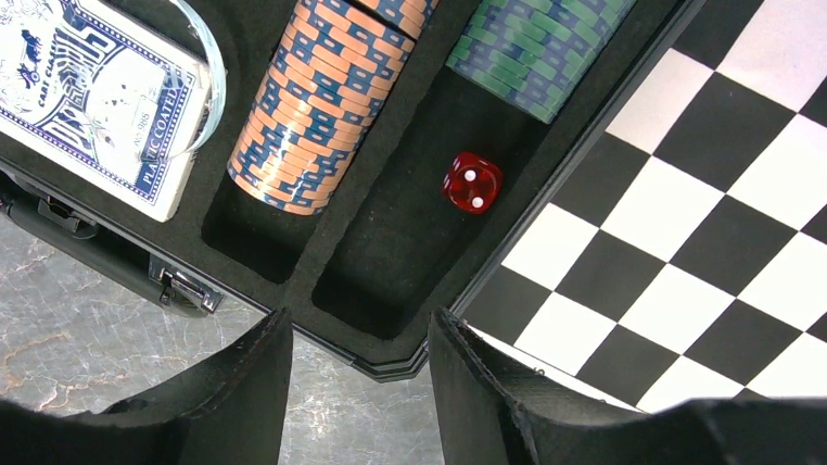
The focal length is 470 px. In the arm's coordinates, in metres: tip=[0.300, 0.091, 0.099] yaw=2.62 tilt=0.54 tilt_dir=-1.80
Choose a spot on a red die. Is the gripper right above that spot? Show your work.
Red die: pixel (473, 179)
Where the gripper would land: (384, 249)
Gap right in the image ≈ 0.035 m
Gap up in the image ≈ 0.035 m
Image right, in the arm's axes = (cos(yaw), sin(yaw)) = (cos(2.62), sin(2.62)) = (-0.867, 0.498)
Image up, in the arm's axes = (-sin(yaw), cos(yaw)) = (-0.498, -0.867)
Move = gap right * image right + gap up * image up = 0.035 * (-0.867, 0.498) + 0.035 * (-0.498, -0.867) = (-0.048, -0.013) m
Goal = tip + move = (0.300, 0.091) + (-0.048, -0.013) = (0.252, 0.078) m
Length of the move = sqrt((-0.048)^2 + (-0.013)^2) = 0.050 m
Lined up (within 0.02 m)? 0.050 >= 0.02, so no
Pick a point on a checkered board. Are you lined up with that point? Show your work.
Checkered board: pixel (652, 296)
Where the gripper would land: (384, 249)
Gap right in the image ≈ 0.127 m
Gap up in the image ≈ -0.027 m
Image right, in the arm's axes = (cos(yaw), sin(yaw)) = (cos(2.62), sin(2.62)) = (-0.867, 0.498)
Image up, in the arm's axes = (-sin(yaw), cos(yaw)) = (-0.498, -0.867)
Move = gap right * image right + gap up * image up = 0.127 * (-0.867, 0.498) + (-0.027) * (-0.498, -0.867) = (-0.097, 0.087) m
Goal = tip + move = (0.300, 0.091) + (-0.097, 0.087) = (0.203, 0.178) m
Length of the move = sqrt((-0.097)^2 + 0.087^2) = 0.130 m
Lined up (within 0.02 m)? 0.130 >= 0.02, so no
